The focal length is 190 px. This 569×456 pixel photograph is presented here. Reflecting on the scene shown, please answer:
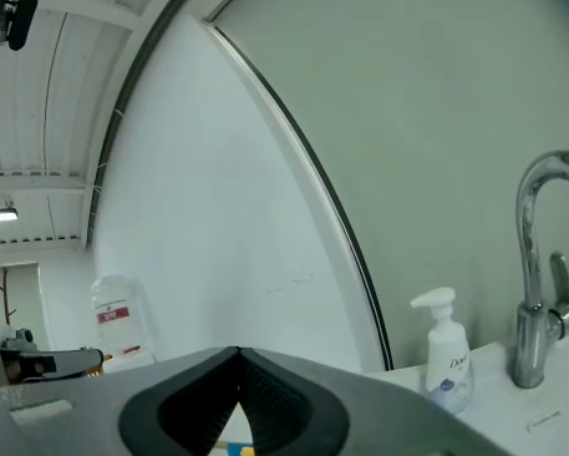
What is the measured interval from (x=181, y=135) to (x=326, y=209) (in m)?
0.56

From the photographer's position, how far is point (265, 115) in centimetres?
42.6

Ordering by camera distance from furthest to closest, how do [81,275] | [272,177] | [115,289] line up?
[81,275]
[115,289]
[272,177]

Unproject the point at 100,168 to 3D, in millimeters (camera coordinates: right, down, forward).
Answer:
(-1870, -717, 1393)

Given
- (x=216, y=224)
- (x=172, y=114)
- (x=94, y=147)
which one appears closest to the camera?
(x=216, y=224)

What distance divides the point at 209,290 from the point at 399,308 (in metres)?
0.48

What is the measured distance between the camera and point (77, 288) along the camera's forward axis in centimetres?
195.6

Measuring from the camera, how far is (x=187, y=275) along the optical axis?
544 millimetres

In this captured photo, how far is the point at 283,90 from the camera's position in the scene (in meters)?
0.56

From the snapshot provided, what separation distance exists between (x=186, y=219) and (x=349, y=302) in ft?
1.68

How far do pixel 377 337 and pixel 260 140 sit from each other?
20.61 inches

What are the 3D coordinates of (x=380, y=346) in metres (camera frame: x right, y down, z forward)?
(0.243, 0.273, 0.389)

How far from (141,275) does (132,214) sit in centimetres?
36.6

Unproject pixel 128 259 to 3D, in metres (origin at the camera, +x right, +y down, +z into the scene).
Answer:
(-0.968, 0.174, 0.918)

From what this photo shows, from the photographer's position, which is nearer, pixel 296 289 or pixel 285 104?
pixel 296 289

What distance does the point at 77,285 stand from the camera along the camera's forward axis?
197.2 cm

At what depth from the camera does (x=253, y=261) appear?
0.41 meters

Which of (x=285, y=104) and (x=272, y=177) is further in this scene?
(x=285, y=104)

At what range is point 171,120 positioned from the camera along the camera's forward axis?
0.64 m

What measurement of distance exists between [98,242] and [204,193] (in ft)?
8.01

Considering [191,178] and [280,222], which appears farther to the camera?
[191,178]

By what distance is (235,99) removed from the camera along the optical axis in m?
0.44

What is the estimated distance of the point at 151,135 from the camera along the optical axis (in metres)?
0.74
